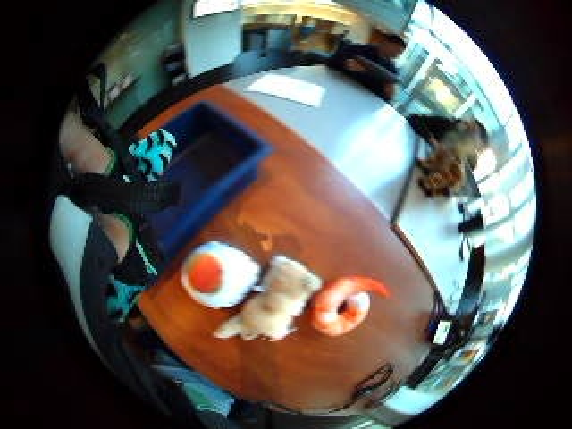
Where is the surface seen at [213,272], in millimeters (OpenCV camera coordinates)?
(-107, 92, 161)

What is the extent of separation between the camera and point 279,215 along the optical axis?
27.1 cm

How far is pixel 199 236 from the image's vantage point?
0.768ft

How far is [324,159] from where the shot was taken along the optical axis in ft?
1.081

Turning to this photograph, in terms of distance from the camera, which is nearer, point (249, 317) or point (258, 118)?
point (249, 317)

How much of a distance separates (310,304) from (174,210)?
0.344 m

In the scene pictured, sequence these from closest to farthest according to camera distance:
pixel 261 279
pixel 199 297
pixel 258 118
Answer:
pixel 199 297
pixel 261 279
pixel 258 118

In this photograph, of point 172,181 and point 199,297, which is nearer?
point 199,297

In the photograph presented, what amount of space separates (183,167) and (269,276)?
0.313 metres

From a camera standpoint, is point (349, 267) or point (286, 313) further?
point (349, 267)

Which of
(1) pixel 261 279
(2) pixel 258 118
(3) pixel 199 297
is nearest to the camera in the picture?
(3) pixel 199 297

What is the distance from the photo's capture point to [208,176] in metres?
0.266

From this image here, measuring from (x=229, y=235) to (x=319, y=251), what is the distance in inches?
7.06

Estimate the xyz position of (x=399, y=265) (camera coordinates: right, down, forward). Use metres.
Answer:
(0.291, 0.157, 0.276)

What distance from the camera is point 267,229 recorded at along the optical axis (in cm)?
26.0

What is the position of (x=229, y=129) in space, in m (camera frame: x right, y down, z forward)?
(-0.123, -0.156, 0.235)

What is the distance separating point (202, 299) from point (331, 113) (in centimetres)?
57.6

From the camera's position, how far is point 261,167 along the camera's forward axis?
0.299 metres

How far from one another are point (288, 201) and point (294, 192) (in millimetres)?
24

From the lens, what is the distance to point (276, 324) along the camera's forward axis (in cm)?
15.3

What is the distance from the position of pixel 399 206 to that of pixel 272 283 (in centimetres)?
38.6

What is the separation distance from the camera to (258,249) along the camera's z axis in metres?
0.245

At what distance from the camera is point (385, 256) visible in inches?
10.93
